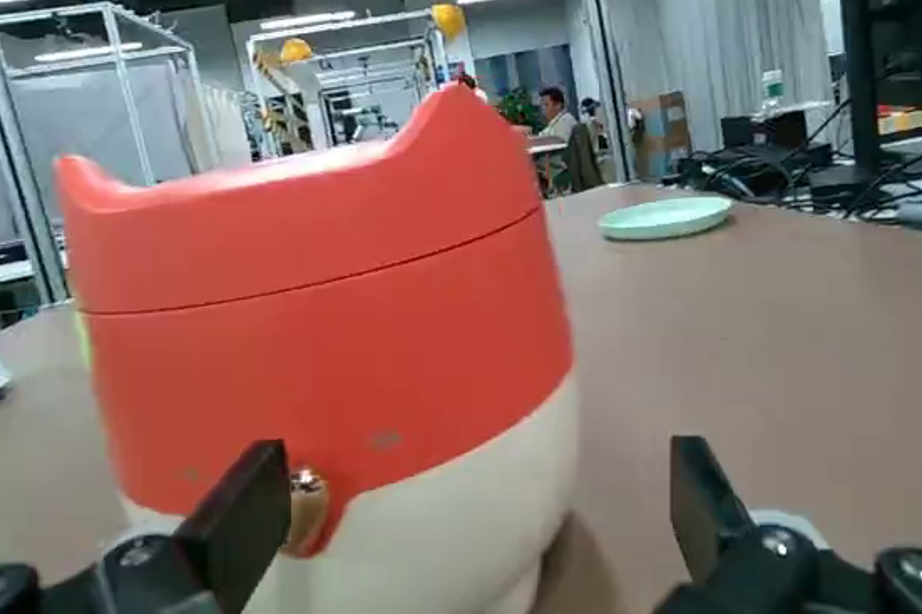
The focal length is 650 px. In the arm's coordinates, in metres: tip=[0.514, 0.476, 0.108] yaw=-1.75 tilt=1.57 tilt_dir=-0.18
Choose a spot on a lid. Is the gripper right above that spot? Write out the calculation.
Lid: pixel (318, 223)
Spot straight below the gripper: below the picture
Gap right in the picture ≈ -0.037 m
Gap up in the picture ≈ 0.023 m
Picture right, in the arm's axes = (cos(yaw), sin(yaw)) = (cos(-1.75), sin(-1.75)) = (-0.178, -0.984)
Picture up, in the arm's axes = (-sin(yaw), cos(yaw)) = (0.984, -0.178)
Move = gap right * picture right + gap up * picture up = -0.037 * (-0.178, -0.984) + 0.023 * (0.984, -0.178) = (0.029, 0.032) m
New position = tip + move = (0.514, 0.476) + (0.029, 0.032) = (0.543, 0.508) m
Length of the move = sqrt(0.029^2 + 0.032^2) = 0.043 m
Lined up (within 0.02 m)? 0.043 >= 0.02, so no
